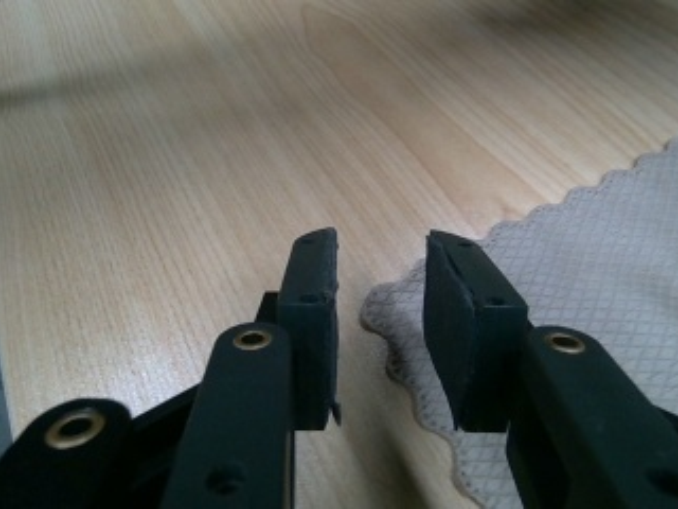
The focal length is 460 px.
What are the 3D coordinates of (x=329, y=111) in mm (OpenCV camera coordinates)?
(-3, -51, 163)

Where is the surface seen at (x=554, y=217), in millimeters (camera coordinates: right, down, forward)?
(64, -11, 135)

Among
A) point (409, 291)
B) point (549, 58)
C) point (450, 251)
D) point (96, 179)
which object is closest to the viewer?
point (450, 251)

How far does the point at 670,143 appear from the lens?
0.487ft

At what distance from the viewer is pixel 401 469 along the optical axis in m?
0.102

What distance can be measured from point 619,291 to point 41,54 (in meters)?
0.225

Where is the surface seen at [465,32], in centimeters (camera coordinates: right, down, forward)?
(5.1, -8.9, 18.4)

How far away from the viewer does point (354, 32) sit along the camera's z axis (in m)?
0.186

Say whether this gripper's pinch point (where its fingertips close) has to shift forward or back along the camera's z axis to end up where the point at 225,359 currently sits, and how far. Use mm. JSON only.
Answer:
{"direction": "back", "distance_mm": 47}

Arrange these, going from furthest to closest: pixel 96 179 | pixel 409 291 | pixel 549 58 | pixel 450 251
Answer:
pixel 549 58 > pixel 96 179 > pixel 409 291 > pixel 450 251

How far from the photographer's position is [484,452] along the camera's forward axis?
0.102m

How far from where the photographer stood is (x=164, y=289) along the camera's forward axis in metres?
0.128

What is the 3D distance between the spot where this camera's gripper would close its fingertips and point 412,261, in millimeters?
21

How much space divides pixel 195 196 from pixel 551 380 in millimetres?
117

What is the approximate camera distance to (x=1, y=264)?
0.441 feet

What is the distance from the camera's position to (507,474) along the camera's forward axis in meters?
0.100

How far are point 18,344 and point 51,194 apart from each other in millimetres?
51

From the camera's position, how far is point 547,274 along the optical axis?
0.125 meters

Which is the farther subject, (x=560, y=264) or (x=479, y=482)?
(x=560, y=264)

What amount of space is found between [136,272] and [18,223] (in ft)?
0.149

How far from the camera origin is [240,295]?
126 millimetres

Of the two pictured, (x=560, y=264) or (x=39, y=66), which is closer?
(x=560, y=264)

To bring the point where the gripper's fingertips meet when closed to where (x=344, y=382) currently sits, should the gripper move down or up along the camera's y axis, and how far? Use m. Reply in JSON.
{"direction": "down", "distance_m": 0.023}

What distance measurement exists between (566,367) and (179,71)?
0.562 feet

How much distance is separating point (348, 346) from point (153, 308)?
54mm

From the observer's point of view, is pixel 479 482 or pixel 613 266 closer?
pixel 479 482

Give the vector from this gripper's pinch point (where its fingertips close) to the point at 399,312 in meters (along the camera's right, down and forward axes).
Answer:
(0.006, 0.007, 0.009)
